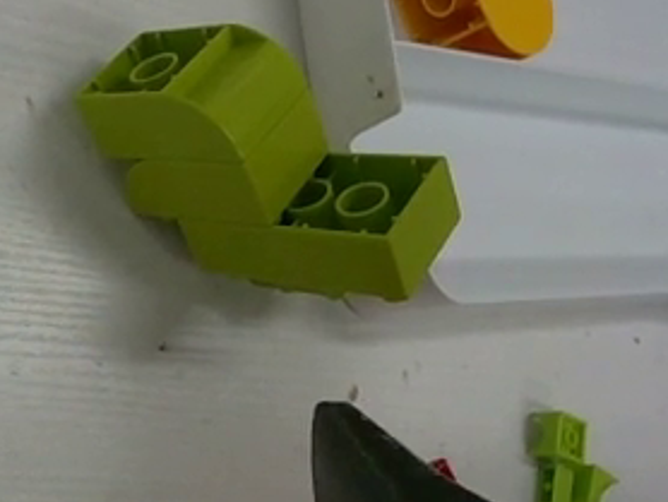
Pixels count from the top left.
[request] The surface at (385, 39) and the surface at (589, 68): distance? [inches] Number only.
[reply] 6.4
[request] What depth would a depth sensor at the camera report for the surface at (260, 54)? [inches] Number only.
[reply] 9.0
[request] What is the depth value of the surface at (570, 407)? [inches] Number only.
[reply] 14.5
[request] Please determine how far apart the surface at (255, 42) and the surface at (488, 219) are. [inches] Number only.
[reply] 5.8
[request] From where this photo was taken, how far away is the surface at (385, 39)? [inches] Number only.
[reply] 11.1
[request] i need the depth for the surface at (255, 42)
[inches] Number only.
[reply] 9.1
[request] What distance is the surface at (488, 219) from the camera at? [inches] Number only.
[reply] 13.9
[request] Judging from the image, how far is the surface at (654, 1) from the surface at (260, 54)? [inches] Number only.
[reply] 11.5
